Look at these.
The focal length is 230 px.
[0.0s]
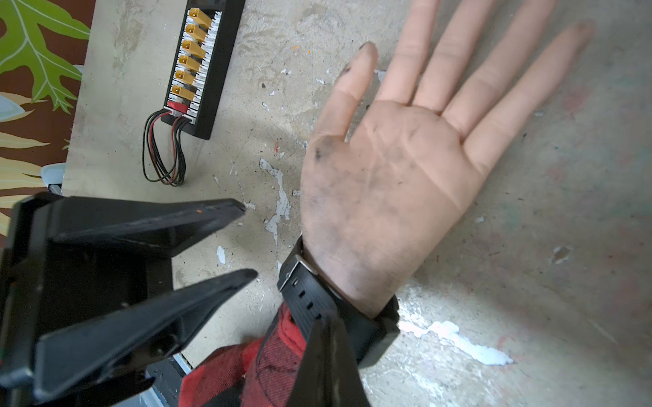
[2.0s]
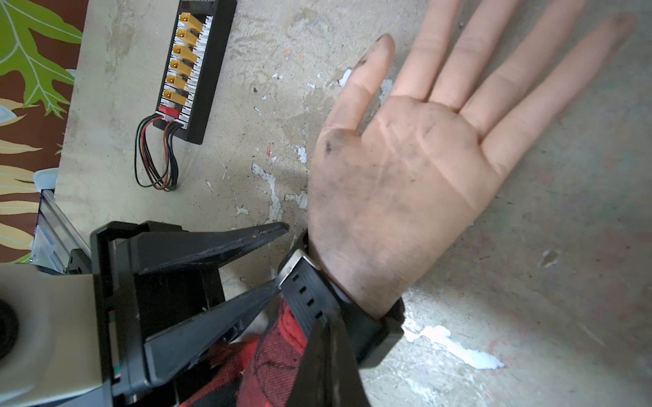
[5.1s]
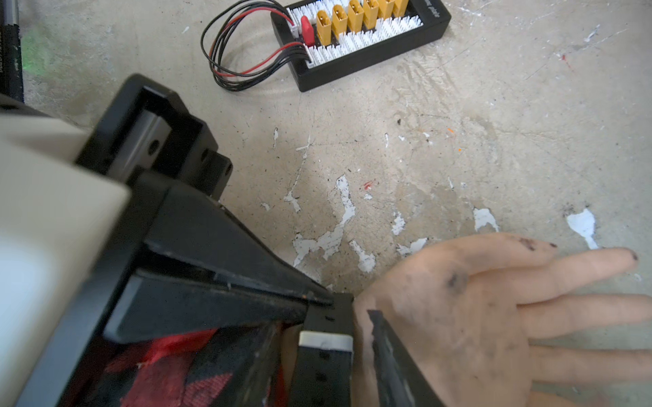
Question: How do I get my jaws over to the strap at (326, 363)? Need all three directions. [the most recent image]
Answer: 0.000 m to the right, 0.001 m down, 0.011 m back

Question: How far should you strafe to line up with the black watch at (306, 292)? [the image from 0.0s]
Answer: 0.010 m to the left

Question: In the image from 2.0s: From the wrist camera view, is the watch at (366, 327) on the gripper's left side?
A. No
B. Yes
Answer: A

